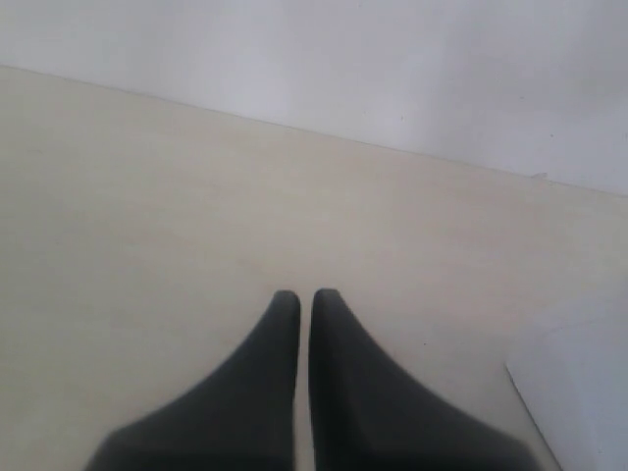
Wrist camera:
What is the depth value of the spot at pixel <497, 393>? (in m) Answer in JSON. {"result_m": 0.344}
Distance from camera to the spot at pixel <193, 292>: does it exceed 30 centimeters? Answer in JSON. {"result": true}
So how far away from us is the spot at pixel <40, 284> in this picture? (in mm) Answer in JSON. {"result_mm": 343}
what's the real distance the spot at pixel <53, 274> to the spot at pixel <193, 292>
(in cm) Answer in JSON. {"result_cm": 10.0}
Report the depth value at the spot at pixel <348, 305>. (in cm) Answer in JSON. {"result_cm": 39.0}
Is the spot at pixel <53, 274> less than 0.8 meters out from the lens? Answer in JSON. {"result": true}
